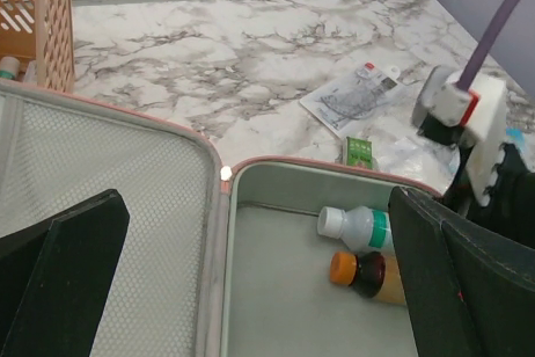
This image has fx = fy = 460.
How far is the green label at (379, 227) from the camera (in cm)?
46.0
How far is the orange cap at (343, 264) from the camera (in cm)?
43.0
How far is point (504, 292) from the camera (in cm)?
7.7
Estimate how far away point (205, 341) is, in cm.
30.0
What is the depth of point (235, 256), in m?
0.425
